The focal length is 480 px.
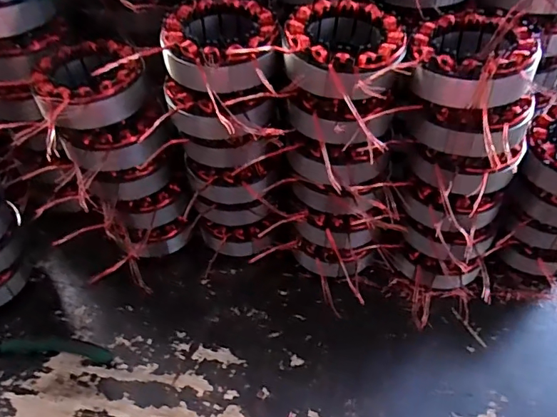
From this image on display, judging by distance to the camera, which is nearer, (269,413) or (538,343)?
(269,413)

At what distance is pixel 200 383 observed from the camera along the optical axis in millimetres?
398

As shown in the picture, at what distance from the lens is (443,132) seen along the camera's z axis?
0.376 meters

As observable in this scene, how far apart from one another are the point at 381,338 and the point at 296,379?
3.47 inches

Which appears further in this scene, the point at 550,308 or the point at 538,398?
the point at 550,308

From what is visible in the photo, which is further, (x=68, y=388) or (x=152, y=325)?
(x=152, y=325)

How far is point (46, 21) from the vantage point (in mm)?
405

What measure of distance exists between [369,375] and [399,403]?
0.107 feet

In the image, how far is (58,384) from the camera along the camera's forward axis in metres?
0.395

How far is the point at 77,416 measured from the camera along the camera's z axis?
376mm

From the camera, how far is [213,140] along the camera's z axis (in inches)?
15.23

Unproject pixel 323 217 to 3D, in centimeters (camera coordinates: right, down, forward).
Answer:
(4.0, 0.9, 43.3)

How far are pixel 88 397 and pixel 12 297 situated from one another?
12.7cm

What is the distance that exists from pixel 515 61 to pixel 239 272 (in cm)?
29.8

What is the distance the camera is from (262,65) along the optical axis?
13.86 inches

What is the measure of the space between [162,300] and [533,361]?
1.115 feet

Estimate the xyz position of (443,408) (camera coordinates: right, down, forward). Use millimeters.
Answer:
(136, 166, 386)

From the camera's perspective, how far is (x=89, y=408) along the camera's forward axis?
15.04 inches

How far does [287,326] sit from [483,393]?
17.7 centimetres

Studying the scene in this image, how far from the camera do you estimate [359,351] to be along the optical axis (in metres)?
0.420

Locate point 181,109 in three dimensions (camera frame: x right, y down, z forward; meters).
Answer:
(-0.071, -0.072, 0.361)
